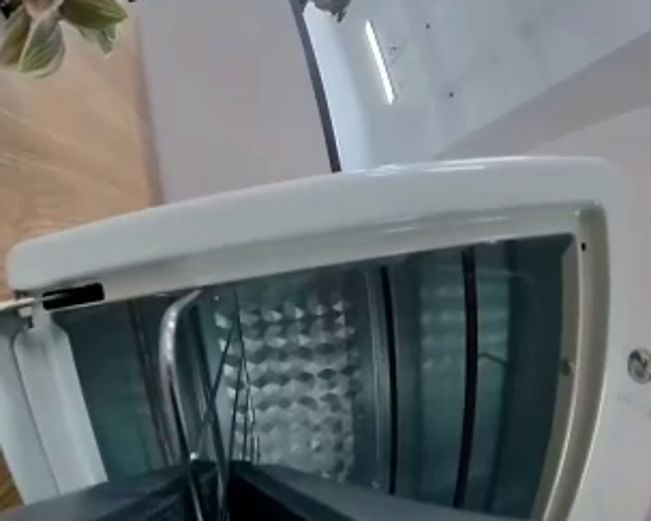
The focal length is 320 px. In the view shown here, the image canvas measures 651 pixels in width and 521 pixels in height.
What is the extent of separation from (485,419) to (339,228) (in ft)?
0.53

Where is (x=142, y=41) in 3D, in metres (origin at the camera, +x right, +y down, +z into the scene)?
(-0.244, -0.341, 0.389)

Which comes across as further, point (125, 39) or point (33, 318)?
point (125, 39)

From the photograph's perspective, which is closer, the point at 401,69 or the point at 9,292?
the point at 9,292

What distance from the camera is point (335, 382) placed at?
0.35m

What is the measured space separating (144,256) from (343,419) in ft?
1.10

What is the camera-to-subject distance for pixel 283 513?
6.7cm

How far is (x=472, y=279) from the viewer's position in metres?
0.18

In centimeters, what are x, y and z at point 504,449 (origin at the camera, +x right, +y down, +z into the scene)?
(11.4, 10.6, 17.5)

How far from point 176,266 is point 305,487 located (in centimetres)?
7.7

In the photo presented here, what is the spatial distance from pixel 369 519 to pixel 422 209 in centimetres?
8.7

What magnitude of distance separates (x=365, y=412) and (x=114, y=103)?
0.43m

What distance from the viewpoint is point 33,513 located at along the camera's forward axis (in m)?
0.04

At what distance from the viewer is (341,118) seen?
4553 mm

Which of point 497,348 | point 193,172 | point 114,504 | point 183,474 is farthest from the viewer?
point 193,172

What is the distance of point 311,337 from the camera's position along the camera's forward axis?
351 millimetres

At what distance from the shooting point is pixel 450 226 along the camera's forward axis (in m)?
0.11

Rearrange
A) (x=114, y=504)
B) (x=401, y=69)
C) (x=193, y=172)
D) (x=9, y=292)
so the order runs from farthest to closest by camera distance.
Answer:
(x=401, y=69), (x=193, y=172), (x=9, y=292), (x=114, y=504)

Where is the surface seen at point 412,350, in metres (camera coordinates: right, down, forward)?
(0.086, 0.084, 0.314)

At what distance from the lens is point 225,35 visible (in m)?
0.42

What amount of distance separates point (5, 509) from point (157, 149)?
430mm

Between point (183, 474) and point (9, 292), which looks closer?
point (183, 474)

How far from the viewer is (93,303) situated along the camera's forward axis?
0.09 m
